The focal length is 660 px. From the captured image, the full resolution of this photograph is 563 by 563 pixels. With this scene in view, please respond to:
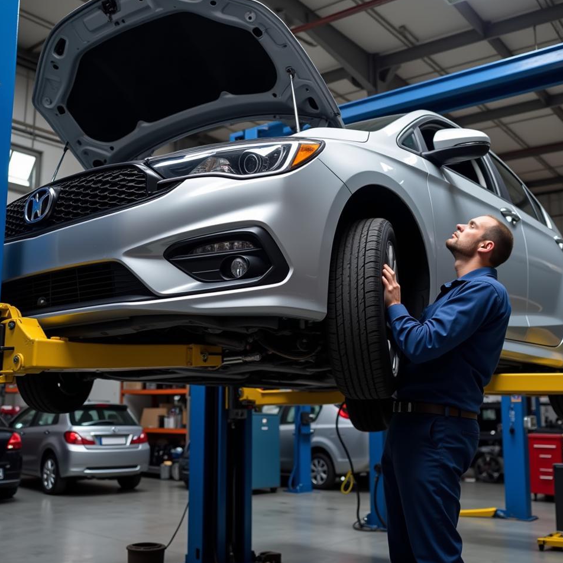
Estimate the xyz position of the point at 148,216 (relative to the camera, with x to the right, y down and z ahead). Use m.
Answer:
(-0.41, -0.20, 2.05)

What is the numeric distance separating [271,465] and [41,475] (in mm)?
3171

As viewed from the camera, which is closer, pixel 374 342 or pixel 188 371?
pixel 374 342

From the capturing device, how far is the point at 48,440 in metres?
8.93

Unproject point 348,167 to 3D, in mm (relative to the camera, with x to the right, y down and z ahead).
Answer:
(232, -394, 2301)

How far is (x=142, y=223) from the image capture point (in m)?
2.05

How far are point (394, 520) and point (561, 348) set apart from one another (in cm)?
195

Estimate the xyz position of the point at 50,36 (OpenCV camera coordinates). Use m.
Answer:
(-0.94, -0.99, 2.70)

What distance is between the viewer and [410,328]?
2178 mm

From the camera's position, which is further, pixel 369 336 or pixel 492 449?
pixel 492 449

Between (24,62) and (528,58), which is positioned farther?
(24,62)

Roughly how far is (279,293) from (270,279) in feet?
0.17

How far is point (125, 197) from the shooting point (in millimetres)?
2165

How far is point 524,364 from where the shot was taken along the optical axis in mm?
3920

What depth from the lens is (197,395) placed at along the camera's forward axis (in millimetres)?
4743

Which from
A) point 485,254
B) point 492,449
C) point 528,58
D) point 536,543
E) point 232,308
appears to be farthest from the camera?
point 492,449

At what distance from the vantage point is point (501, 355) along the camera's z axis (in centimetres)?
319

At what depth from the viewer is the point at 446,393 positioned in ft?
7.49

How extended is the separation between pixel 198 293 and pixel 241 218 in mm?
260

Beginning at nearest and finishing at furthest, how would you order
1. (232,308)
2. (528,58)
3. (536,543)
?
(232,308), (528,58), (536,543)

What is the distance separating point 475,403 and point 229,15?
1.66 m

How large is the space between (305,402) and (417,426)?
214 centimetres

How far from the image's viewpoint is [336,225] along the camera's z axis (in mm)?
2193
